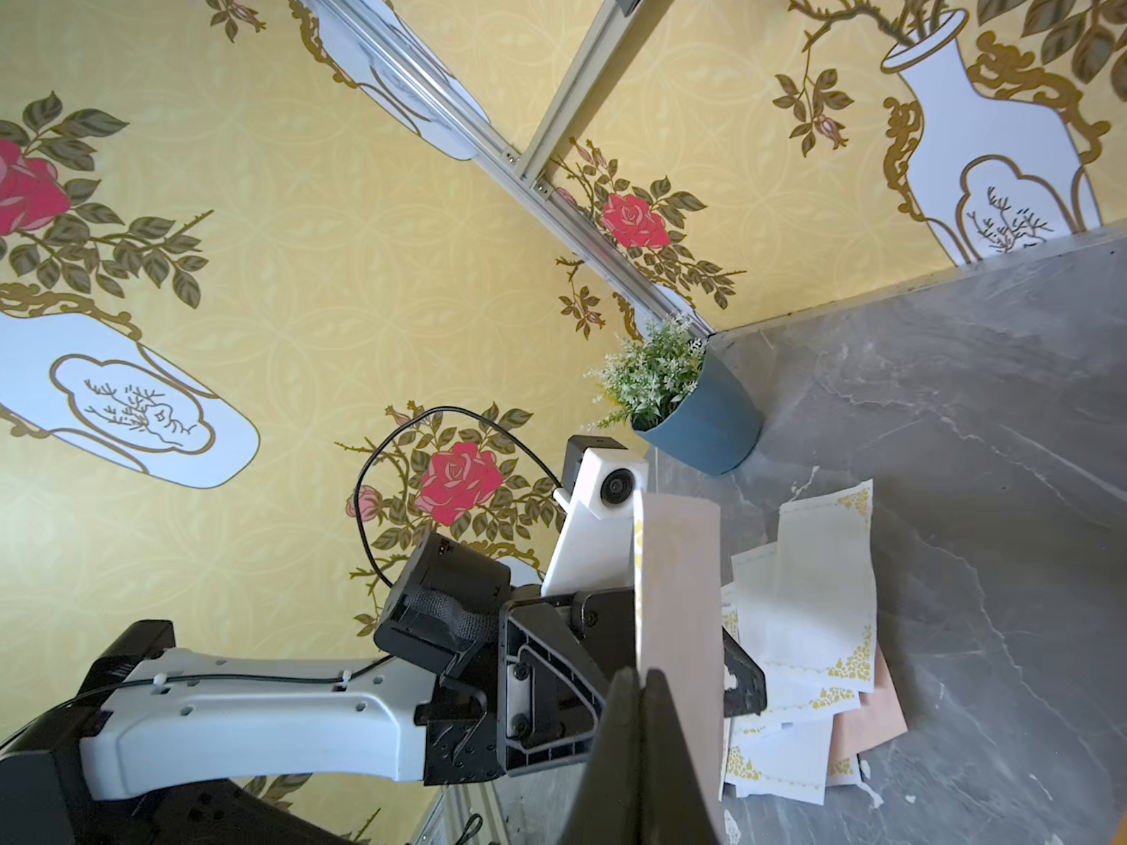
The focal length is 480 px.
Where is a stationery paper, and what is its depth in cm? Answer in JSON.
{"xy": [805, 600], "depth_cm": 38.8}
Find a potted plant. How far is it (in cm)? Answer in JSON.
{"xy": [682, 400], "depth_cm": 51.9}
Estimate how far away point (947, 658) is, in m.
0.312
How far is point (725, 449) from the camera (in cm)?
56.9
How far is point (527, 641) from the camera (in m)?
0.225
